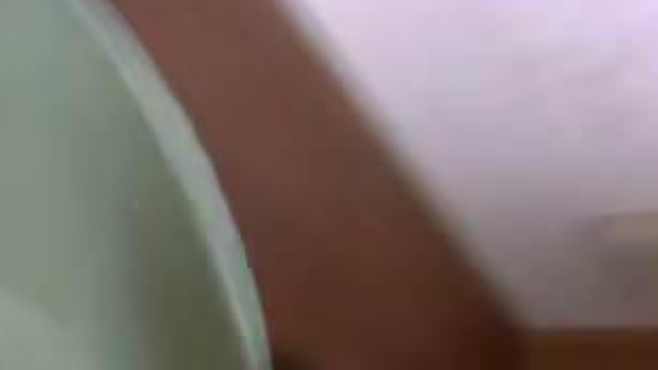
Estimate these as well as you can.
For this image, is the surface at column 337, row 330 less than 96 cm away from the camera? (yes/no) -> yes
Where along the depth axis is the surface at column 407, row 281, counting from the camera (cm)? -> 64.3 cm
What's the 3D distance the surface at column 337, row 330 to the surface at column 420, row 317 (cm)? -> 14.4 cm
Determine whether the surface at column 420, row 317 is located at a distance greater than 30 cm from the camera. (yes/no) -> yes
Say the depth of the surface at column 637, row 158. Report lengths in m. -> 0.620 m
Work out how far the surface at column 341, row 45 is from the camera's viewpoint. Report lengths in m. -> 0.576 m
